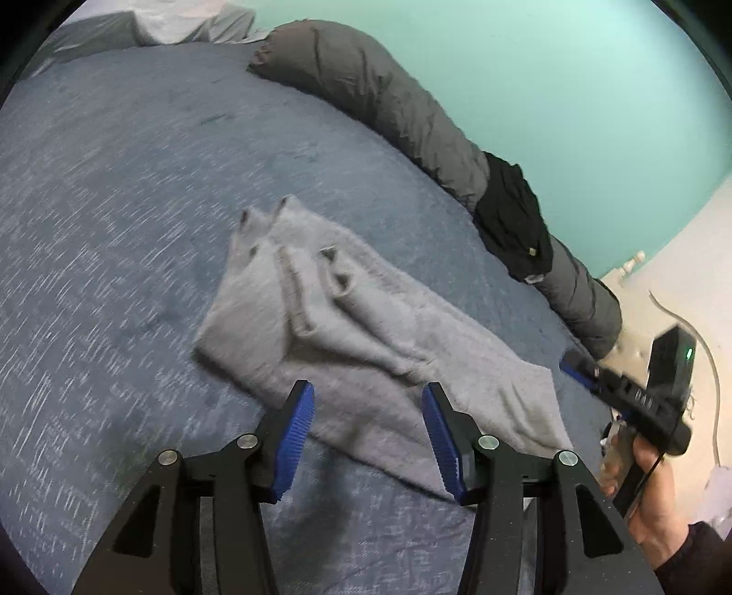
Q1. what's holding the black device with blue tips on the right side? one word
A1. hand

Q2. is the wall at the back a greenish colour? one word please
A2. yes

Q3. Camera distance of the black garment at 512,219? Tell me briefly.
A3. I'd estimate 30.0 inches.

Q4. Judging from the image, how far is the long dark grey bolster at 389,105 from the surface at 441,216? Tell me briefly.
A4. 13.3 inches or so.

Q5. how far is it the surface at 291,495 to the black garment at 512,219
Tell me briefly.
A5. Around 34.8 inches, point to point.

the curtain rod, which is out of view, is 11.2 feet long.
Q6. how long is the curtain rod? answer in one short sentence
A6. the curtain rod is 11.2 feet long.

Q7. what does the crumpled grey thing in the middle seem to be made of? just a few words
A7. soft grey fabric

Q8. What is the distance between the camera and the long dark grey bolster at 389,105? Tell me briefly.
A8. Maybe 23.1 inches.

